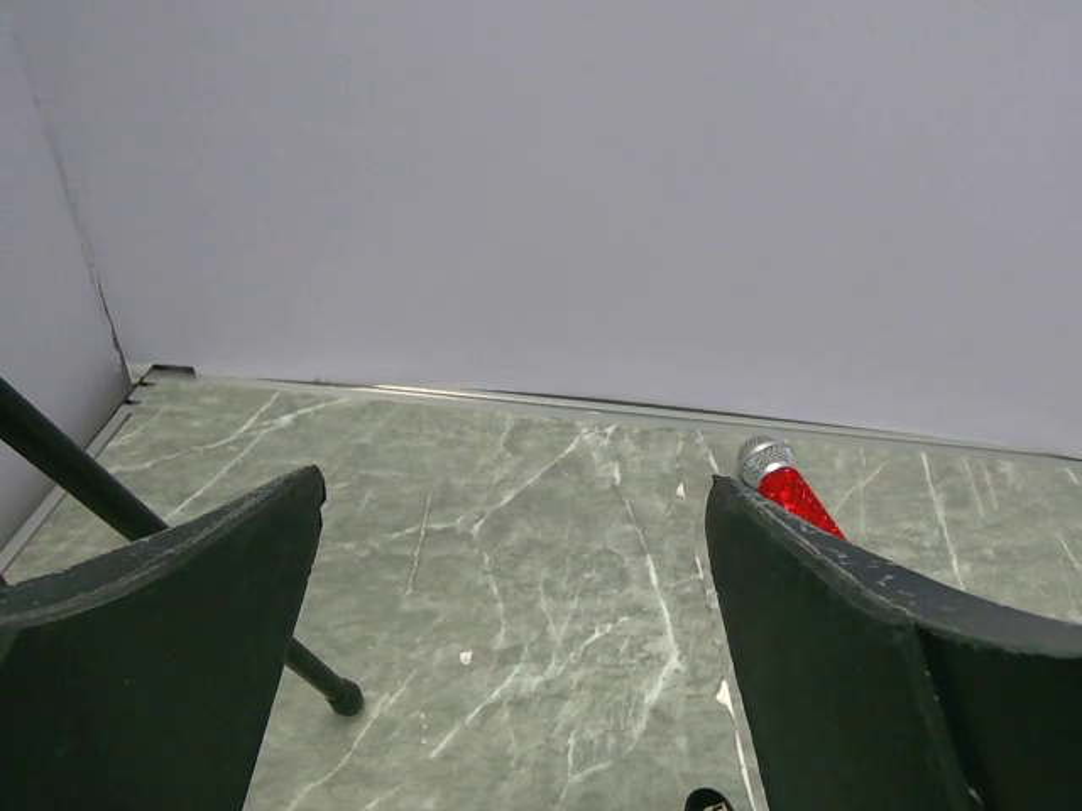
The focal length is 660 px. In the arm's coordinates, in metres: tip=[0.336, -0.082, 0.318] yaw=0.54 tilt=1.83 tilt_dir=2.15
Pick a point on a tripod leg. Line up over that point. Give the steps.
Tripod leg: at (27, 429)
Going straight down, the gripper lands: below the picture
Offset right in the picture ≈ -0.150 m
Offset up in the picture ≈ 0.049 m
Picture right, in the arm's axes = (cos(yaw), sin(yaw)) = (cos(0.54), sin(0.54)) = (0.858, 0.514)
Picture up, in the arm's axes = (-sin(yaw), cos(yaw)) = (-0.514, 0.858)
Move = offset right × picture right + offset up × picture up = -0.150 × (0.858, 0.514) + 0.049 × (-0.514, 0.858) = (-0.154, -0.035) m
Target = tip + move = (0.336, -0.082) + (-0.154, -0.035) = (0.182, -0.117) m
Length of the move = √((-0.154)² + (-0.035)²) = 0.158 m
Already lined up (within 0.02 m)? 0.158 ≥ 0.02, so no
